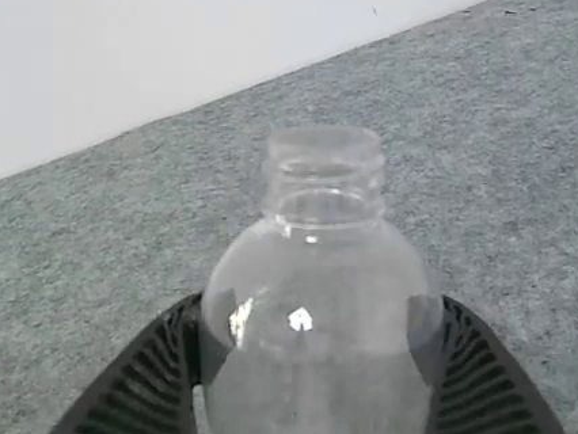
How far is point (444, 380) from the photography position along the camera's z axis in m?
0.103

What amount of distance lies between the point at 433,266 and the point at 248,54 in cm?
25.7

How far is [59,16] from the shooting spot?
1.356ft

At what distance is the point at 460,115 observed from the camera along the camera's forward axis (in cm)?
35.4

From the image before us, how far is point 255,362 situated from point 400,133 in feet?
0.870

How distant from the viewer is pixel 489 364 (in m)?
0.102

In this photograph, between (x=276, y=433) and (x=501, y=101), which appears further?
(x=501, y=101)

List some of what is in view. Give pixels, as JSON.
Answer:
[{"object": "clear uncapped bottle", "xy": [316, 259]}]

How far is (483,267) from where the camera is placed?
0.880 feet

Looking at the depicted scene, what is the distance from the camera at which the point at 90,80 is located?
17.27 inches

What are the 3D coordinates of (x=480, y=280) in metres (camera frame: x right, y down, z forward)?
(0.084, 0.028, 0.263)

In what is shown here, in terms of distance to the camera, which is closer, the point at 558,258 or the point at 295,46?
the point at 558,258

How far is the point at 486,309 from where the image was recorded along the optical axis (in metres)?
0.251

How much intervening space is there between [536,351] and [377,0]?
0.330m

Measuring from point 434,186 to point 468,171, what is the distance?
2.1cm

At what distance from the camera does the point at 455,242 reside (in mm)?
284

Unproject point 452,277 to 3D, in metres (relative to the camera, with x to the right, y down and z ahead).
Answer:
(0.073, 0.027, 0.268)

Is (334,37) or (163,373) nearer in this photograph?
(163,373)
